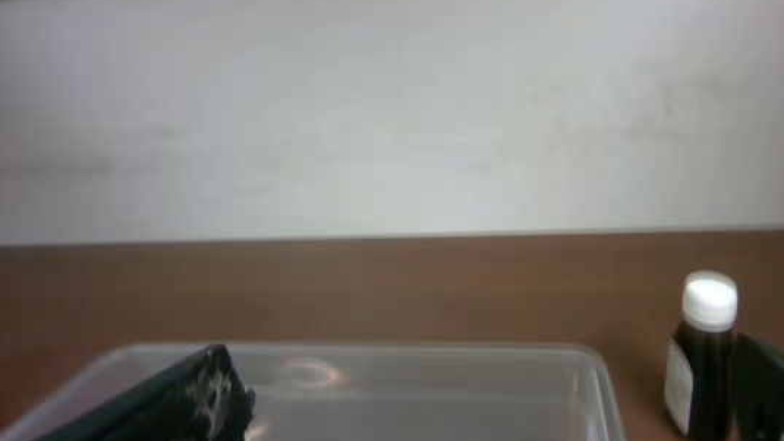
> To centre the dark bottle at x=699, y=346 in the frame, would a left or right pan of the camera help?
right
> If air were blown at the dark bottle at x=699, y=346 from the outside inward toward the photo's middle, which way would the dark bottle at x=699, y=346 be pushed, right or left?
left
